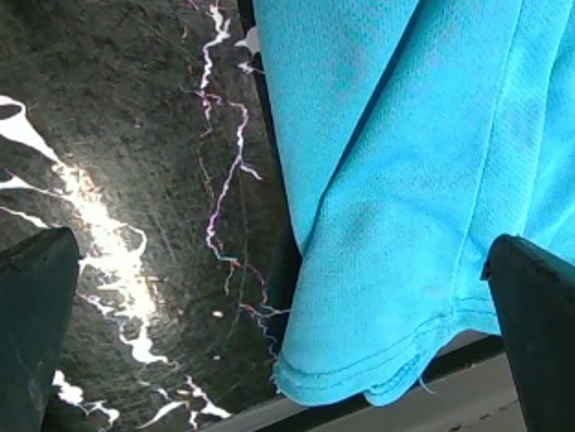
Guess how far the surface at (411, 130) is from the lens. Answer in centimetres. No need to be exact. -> 20 centimetres
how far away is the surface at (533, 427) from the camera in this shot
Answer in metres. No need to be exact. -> 0.13 metres
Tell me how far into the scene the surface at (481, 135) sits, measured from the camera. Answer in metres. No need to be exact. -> 0.21 metres
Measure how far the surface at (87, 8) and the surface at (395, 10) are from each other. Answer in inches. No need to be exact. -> 3 inches
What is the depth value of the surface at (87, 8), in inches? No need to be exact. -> 6 inches
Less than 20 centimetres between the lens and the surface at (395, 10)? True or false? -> true
